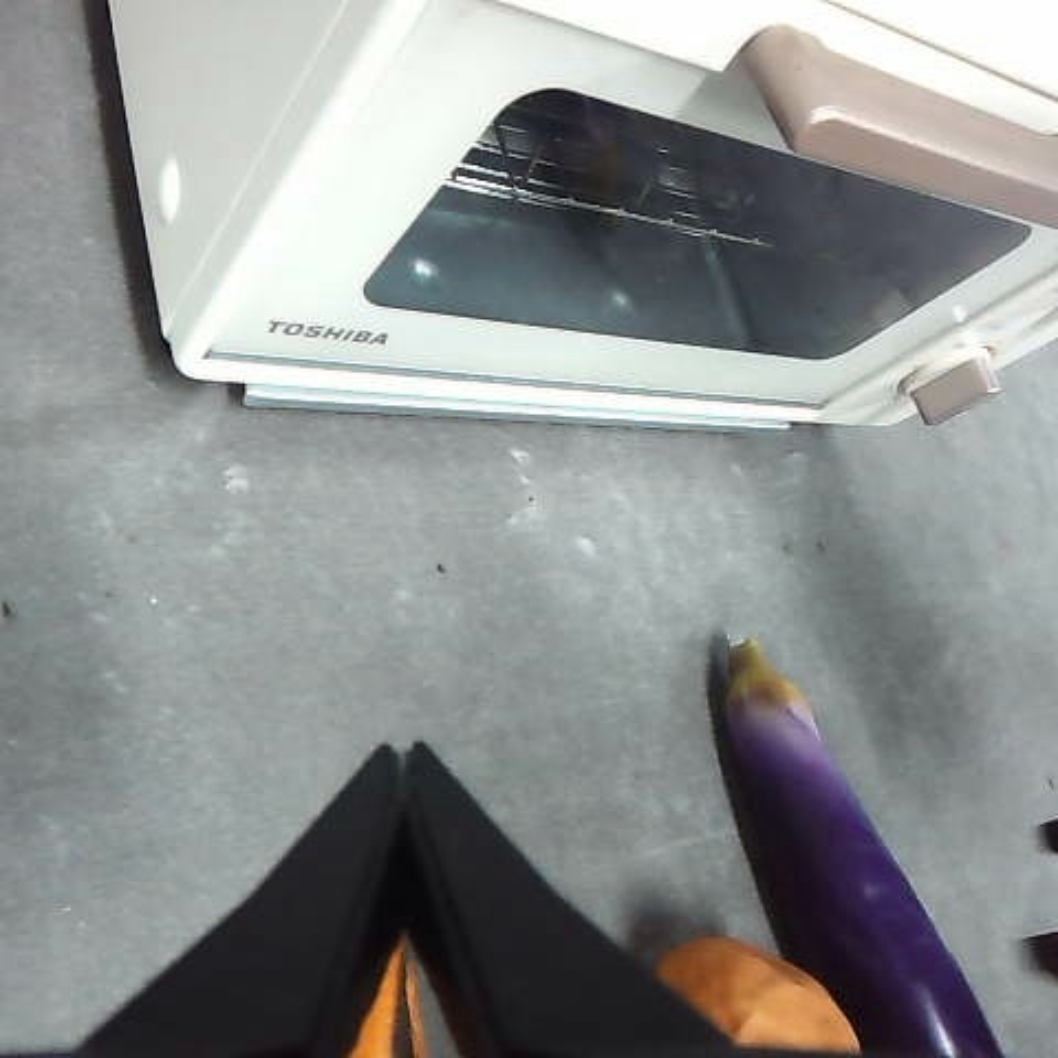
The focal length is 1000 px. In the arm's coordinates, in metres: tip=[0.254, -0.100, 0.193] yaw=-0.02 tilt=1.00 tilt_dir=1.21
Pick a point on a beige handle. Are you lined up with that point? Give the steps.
Beige handle: at (851, 115)
Spot straight below the gripper: (97, 977)
Offset right in the image ≈ 0.092 m
Offset up in the image ≈ 0.148 m
Image right, in the arm's axes = (cos(yaw), sin(yaw)) = (cos(-0.02), sin(-0.02)) = (1.000, -0.020)
Image up, in the arm's axes = (-sin(yaw), cos(yaw)) = (0.020, 1.000)
Move = offset right × image right + offset up × image up = 0.092 × (1.000, -0.020) + 0.148 × (0.020, 1.000) = (0.095, 0.146) m
Goal = tip + move = (0.254, -0.100) + (0.095, 0.146) = (0.349, 0.046) m
Length of the move = √(0.095² + 0.146²) = 0.174 m
Lined up (within 0.02 m)? 0.174 ≥ 0.02, so no
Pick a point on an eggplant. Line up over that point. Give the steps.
Eggplant: at (851, 920)
Spot straight below the gripper: (97, 977)
Offset right in the image ≈ 0.248 m
Offset up in the image ≈ 0.030 m
Image right, in the arm's axes = (cos(yaw), sin(yaw)) = (cos(-0.02), sin(-0.02)) = (1.000, -0.020)
Image up, in the arm's axes = (-sin(yaw), cos(yaw)) = (0.020, 1.000)
Move = offset right × image right + offset up × image up = 0.248 × (1.000, -0.020) + 0.030 × (0.020, 1.000) = (0.249, 0.025) m
Goal = tip + move = (0.254, -0.100) + (0.249, 0.025) = (0.503, -0.075) m
Length of the move = √(0.249² + 0.025²) = 0.250 m
Lined up to begin with (within 0.02 m)? 0.250 ≥ 0.02, so no
